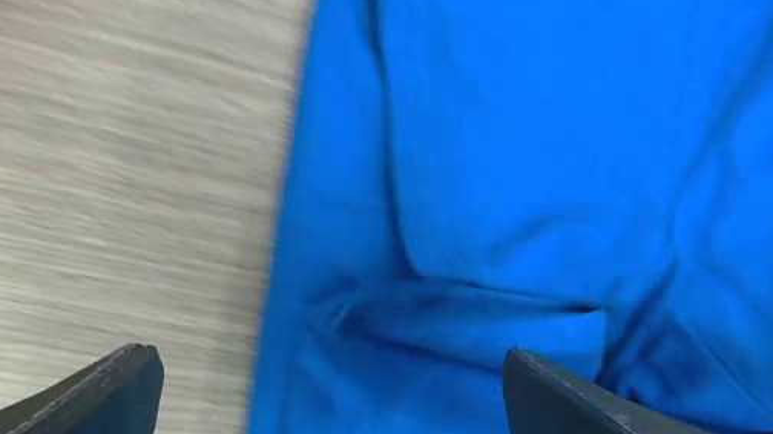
Ignoring sideways offset, the blue cloth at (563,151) is ahead of the fingertips along the gripper's pointing direction by 10.9 cm.
Compared with the jaws, the blue cloth is off to the right.
